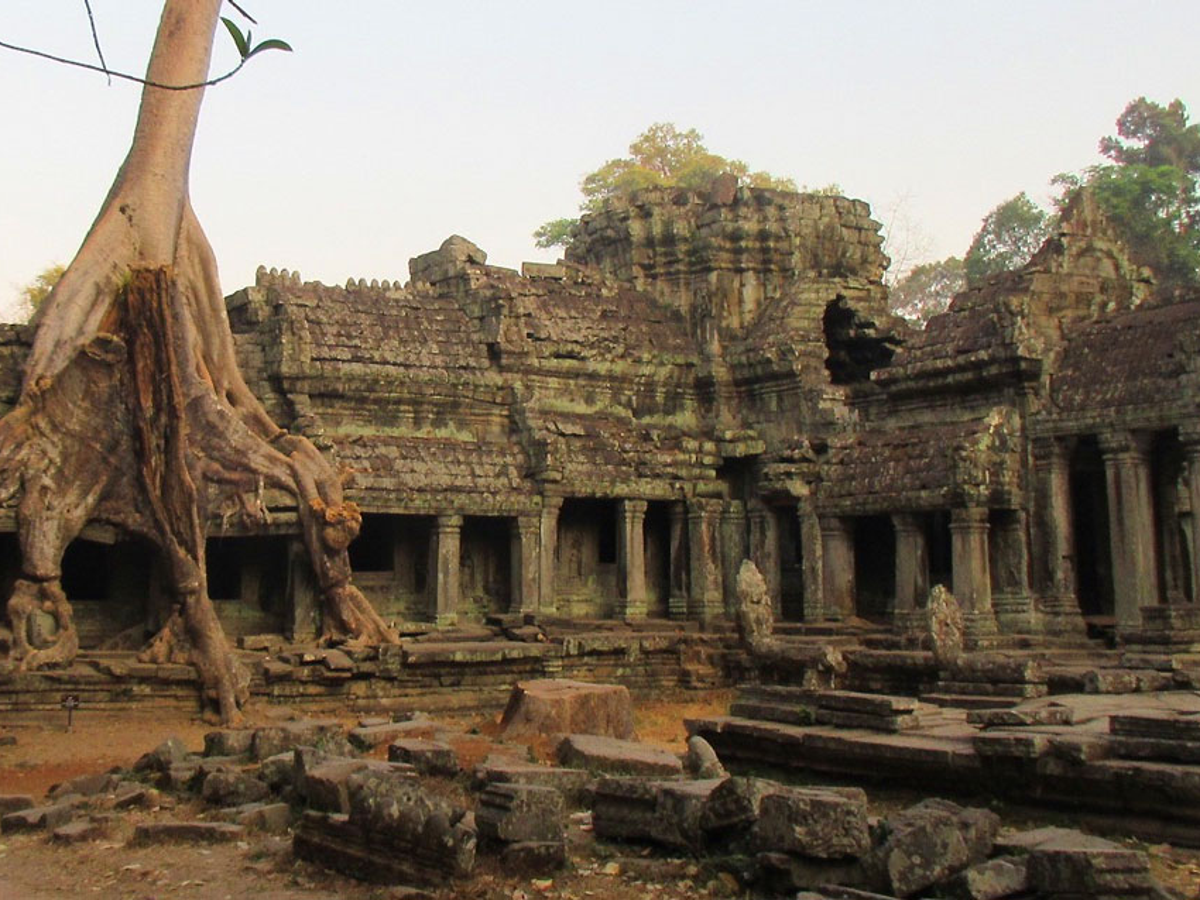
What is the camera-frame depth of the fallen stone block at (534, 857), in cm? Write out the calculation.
Edges: (499, 861), (570, 858)
True size parallel to the image plane: about 32.8 cm
Size in pixels = sqrt((570 - 499)^2 + (861 - 858)^2) = 71 px
Focal length: about 1580 px
Depth = focal length * true size / size in pixels = 1580 * 32.8 / 71 = 729.9 cm
